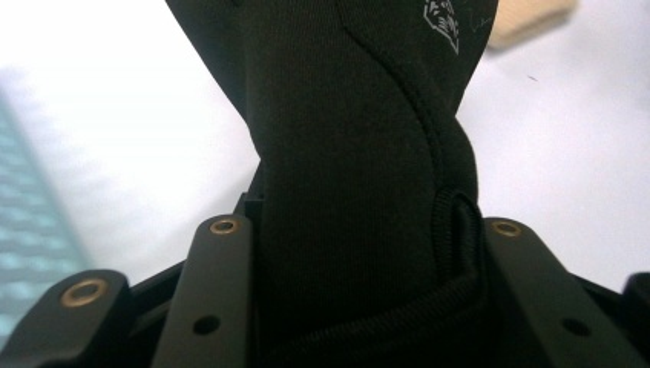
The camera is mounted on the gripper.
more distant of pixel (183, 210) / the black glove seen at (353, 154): pixel (183, 210)
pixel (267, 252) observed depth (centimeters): 7.5
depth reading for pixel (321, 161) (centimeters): 7.2
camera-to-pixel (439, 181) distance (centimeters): 7.6
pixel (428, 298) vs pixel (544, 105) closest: pixel (428, 298)
